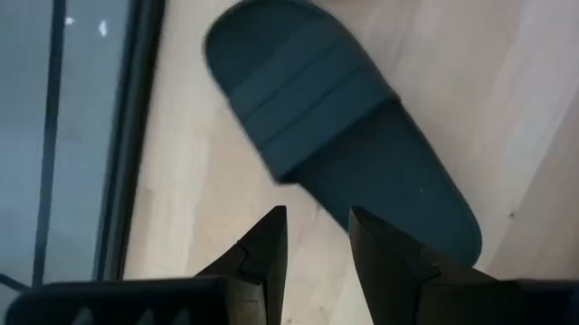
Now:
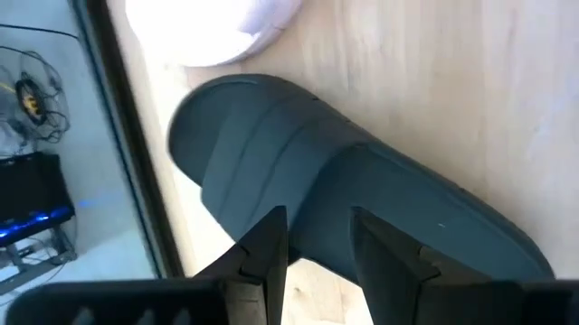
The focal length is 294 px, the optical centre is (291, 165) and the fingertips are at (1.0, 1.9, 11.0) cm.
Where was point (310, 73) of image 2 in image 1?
[366, 36]
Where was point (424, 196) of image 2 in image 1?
[419, 164]
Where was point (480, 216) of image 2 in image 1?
[451, 189]
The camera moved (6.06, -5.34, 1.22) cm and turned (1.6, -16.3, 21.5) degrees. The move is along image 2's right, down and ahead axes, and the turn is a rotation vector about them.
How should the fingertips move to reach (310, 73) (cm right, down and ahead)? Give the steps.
Match in image 1: (366, 36)
Lens distortion: small
With the camera's turn undone = (366, 36) rotated by (-1.6, 16.3, -21.5) degrees = (402, -2)
Parallax in x = 402 - 310 = 92 px
Pixels from centre = 402 - 291 = 111 px
Depth = (focal length · move right - pixels from centre · move ahead) / parallax = (294 · 6.06 - 111 · 1.22) / 92 = (1781.64 - 135.42) / 92 = 1646.22 / 92 = 17.9 cm
Right of the camera = (x - centre x) · depth / focal length = (310 - 291) · 17.9 / 294 = 1.2 cm
Down from the camera = (y - centre y) · depth / focal length = (73 - 165) · 17.9 / 294 = -5.6 cm
From the fingertips = (right, down, depth) - fingertips = (1.2, -5.6, 17.9) - (1.0, 1.9, 11.0) = (0.2, -7.5, 6.9) cm
Between the fingers? no
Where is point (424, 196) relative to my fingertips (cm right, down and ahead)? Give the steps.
Match in image 1: (419, 164)
Lens distortion: small
With the camera's turn undone = (419, 164) rotated by (-1.6, 16.3, -21.5) degrees = (523, 100)
Parallax in x = 523 - 424 = 99 px
Pixels from centre = 523 - 291 = 232 px
Depth = (focal length · move right - pixels from centre · move ahead) / parallax = (294 · 6.06 - 232 · 1.22) / 99 = (1781.64 - 283.04) / 99 = 1498.6 / 99 = 15.1 cm
Right of the camera = (x - centre x) · depth / focal length = (424 - 291) · 15.1 / 294 = 6.8 cm
Down from the camera = (y - centre y) · depth / focal length = (196 - 165) · 15.1 / 294 = 1.6 cm
From the fingertips = (right, down, depth) - fingertips = (6.8, 1.6, 15.1) - (1.0, 1.9, 11.0) = (5.8, -0.3, 4.1) cm
Between the fingers? no
